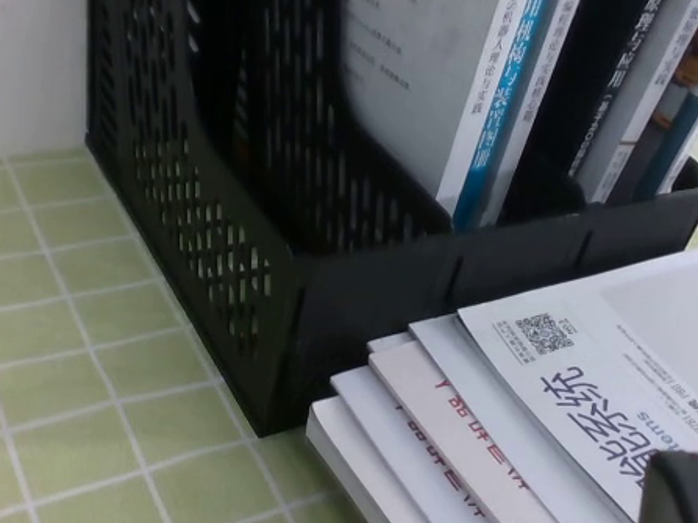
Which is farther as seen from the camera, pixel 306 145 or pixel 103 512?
pixel 306 145

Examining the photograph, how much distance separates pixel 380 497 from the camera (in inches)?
14.63

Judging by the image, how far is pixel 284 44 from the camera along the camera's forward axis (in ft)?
1.733

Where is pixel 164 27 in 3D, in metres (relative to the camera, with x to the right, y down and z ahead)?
(-0.087, -0.111, 0.454)

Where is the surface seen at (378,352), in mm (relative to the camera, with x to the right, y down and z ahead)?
(13, 40, 420)

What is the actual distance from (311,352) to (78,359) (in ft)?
0.411

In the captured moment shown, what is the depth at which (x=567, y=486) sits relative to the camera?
381 mm

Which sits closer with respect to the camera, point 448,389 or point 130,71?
point 448,389

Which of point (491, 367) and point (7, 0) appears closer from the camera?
point (491, 367)

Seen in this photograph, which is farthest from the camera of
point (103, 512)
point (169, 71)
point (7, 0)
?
point (7, 0)

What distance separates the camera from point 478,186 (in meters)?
0.487

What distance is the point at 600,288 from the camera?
1.596 ft

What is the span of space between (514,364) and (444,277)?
0.051 metres

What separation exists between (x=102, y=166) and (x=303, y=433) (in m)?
0.238

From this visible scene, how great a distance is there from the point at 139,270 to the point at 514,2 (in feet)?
0.811

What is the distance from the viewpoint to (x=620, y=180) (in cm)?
51.0

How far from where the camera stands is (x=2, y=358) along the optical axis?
1.490ft

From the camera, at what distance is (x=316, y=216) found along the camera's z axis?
1.753ft

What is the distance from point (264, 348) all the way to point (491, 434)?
105 millimetres

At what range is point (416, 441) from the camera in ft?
1.282

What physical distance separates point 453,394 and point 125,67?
25.2 cm

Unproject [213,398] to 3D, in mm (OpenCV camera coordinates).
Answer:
(-65, 66, 455)

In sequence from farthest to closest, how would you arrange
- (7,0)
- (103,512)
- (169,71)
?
(7,0) → (169,71) → (103,512)
